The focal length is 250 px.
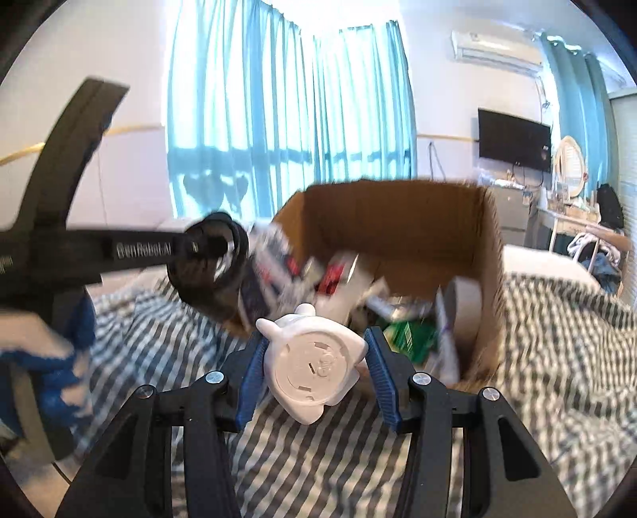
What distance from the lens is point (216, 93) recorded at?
3.290 ft

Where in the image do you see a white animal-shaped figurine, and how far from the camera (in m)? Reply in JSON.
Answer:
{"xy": [315, 367], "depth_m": 0.101}

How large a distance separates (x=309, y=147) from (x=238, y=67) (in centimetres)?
107.7

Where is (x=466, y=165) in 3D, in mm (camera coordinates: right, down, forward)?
(1229, -847, 1640)

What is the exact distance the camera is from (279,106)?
1539 millimetres

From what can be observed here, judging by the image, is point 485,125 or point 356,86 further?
point 356,86

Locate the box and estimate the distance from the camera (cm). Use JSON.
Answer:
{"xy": [398, 215], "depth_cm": 32.0}

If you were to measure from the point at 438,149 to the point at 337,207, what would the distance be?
74.61 inches

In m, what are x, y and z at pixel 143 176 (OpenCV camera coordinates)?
(-0.688, -0.359, 0.746)

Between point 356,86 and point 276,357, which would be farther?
point 356,86

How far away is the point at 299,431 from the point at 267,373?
187 millimetres

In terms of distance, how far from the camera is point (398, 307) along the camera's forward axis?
0.27 metres

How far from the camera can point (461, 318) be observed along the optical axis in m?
0.22

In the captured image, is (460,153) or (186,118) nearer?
(186,118)

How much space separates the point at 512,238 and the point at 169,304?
1.97 m

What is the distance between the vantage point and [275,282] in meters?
0.23

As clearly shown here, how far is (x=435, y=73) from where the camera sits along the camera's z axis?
1.42m

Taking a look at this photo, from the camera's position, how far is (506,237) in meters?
1.39

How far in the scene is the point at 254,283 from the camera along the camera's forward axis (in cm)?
24.7
